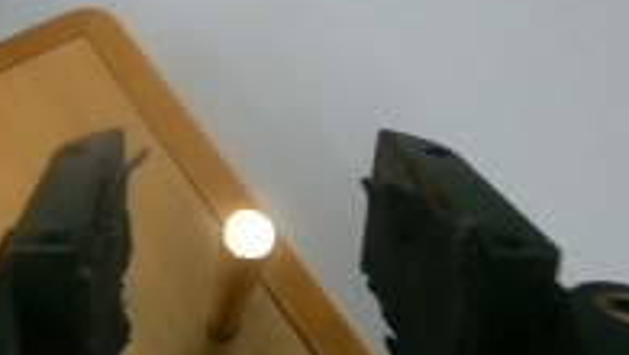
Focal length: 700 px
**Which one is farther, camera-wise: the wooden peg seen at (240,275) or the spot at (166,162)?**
the spot at (166,162)

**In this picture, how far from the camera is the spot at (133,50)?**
6.3 in

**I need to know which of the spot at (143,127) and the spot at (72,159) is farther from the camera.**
the spot at (143,127)

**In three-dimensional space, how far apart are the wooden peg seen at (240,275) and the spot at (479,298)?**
1.5 in

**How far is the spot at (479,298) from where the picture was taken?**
3.0 in

